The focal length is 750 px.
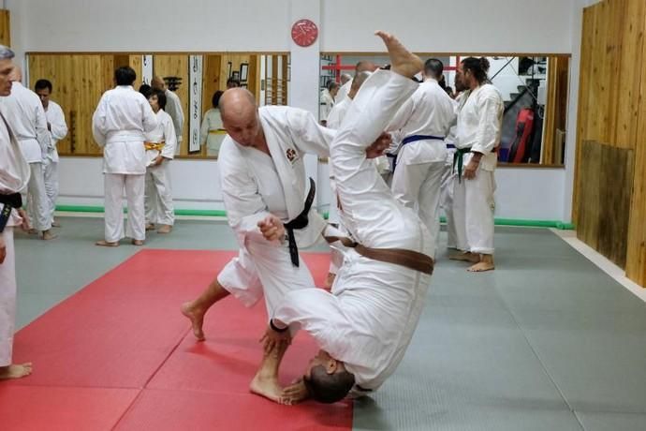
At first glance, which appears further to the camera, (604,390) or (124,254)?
(124,254)

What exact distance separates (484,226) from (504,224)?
7.94 ft

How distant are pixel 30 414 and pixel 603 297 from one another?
3.72 m

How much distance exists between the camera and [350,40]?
826 centimetres

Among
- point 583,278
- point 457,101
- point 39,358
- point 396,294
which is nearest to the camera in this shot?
point 396,294

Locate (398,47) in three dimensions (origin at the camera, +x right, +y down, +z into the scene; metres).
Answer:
(0.28, -0.63, 2.84)

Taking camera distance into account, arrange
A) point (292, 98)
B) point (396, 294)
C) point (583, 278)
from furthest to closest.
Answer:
point (292, 98) > point (583, 278) > point (396, 294)

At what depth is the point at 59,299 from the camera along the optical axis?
4.85 m

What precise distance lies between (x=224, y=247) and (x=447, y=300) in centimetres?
248

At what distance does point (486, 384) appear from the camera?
3496 mm

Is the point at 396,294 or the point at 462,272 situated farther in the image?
the point at 462,272

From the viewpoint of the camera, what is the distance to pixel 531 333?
14.1 feet

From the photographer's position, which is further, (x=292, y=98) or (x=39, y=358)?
(x=292, y=98)

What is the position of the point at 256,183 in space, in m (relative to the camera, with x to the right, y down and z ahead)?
(-0.29, -0.14, 3.36)

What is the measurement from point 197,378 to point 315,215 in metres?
0.94

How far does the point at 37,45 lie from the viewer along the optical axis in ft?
28.4

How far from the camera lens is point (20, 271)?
562 cm

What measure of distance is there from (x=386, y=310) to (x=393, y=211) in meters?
0.40

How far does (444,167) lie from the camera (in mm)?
5875

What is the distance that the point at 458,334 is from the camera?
427 cm

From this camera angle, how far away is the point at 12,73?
3342 mm

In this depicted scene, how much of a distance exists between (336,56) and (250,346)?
16.7 ft

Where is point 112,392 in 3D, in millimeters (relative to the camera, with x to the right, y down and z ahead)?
(-918, 771, 3293)
